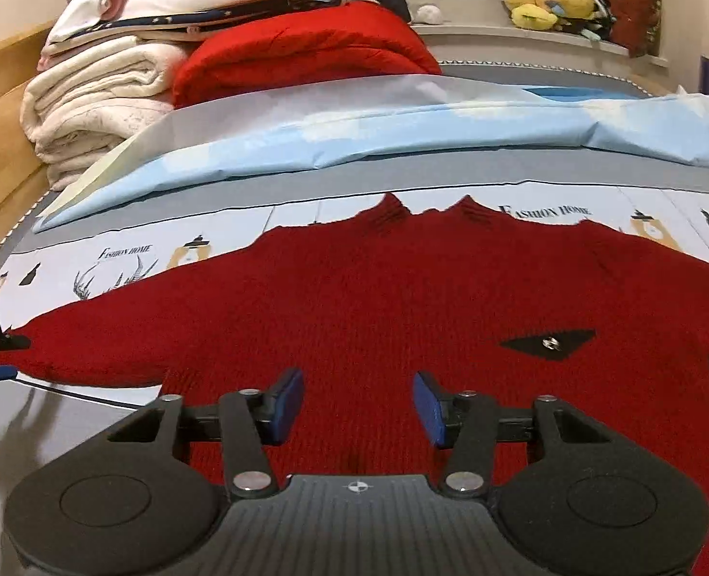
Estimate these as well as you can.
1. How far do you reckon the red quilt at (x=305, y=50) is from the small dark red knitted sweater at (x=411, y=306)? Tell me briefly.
The distance is about 56.3 cm.
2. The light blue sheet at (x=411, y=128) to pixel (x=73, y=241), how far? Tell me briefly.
Just about 71.3 cm.
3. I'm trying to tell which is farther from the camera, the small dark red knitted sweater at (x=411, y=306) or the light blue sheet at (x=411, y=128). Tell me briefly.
My answer is the light blue sheet.
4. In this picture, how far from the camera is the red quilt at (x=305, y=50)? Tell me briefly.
58.4 cm.
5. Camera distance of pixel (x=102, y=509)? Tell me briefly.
About 4.1 cm from the camera.
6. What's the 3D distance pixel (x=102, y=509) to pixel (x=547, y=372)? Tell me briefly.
My estimate is 28.7 cm.
